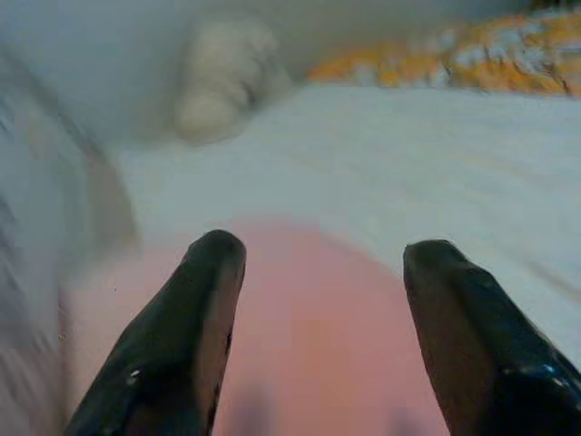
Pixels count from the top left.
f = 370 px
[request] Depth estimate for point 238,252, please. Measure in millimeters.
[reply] 101 millimeters
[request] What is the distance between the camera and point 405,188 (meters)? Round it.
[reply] 0.57 meters
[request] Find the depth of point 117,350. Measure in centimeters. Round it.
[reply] 6 centimeters
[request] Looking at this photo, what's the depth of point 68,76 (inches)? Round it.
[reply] 36 inches
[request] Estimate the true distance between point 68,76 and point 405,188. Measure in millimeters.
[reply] 871 millimeters
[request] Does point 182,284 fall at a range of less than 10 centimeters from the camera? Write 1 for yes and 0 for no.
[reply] 1
